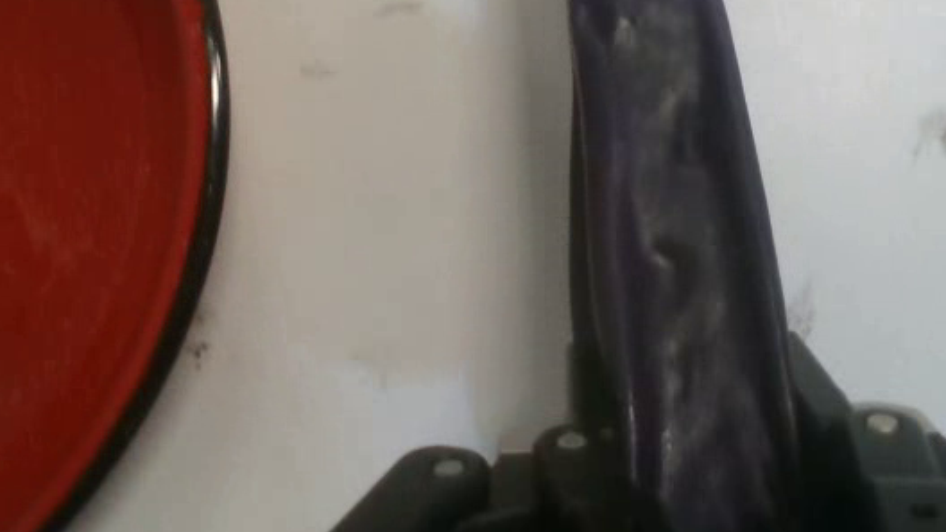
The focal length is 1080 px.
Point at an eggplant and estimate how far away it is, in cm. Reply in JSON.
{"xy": [676, 292], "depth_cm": 16.2}
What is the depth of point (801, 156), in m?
0.253
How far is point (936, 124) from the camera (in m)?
0.254
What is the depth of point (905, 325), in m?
0.249
